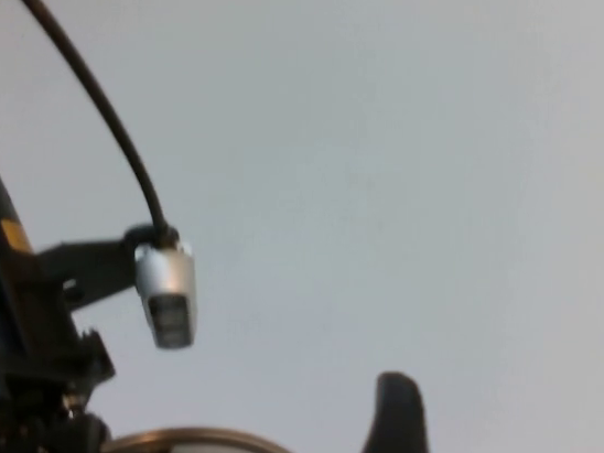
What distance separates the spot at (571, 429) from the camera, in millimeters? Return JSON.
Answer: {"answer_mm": 475}
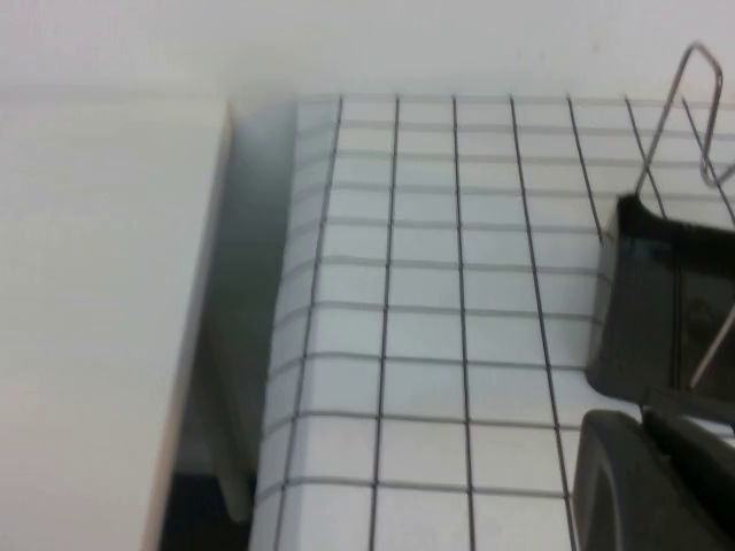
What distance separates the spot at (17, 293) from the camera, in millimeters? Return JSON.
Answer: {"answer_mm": 507}
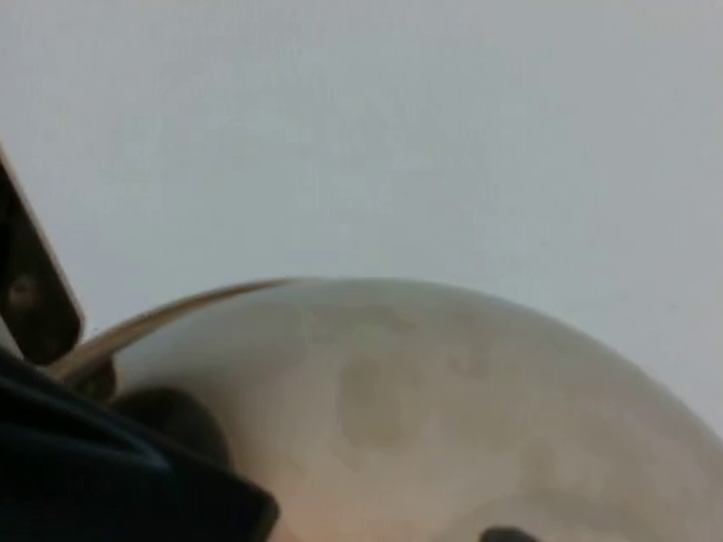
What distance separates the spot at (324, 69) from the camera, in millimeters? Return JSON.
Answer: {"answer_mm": 480}
